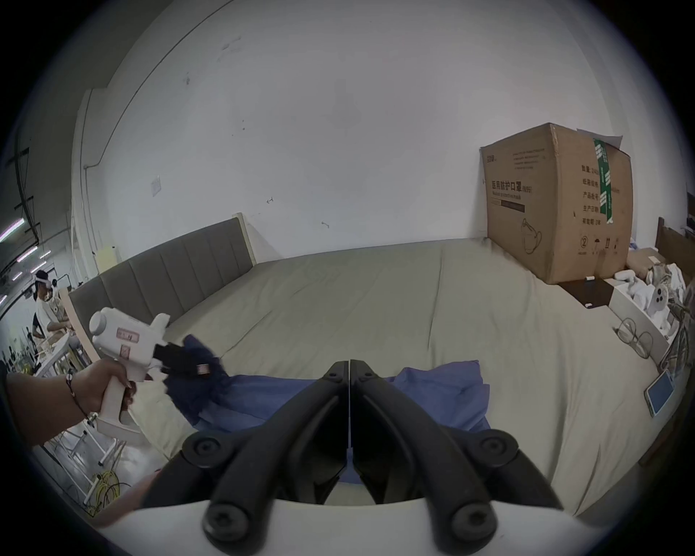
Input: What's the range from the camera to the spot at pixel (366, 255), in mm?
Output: 1009mm.
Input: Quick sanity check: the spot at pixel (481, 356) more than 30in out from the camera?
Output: No.
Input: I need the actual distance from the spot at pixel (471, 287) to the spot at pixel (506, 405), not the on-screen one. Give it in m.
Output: 0.389m.
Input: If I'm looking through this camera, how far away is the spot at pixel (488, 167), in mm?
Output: 786mm.
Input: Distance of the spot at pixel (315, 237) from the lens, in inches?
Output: 48.3in.
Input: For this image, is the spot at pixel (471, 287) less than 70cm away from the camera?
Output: Yes.
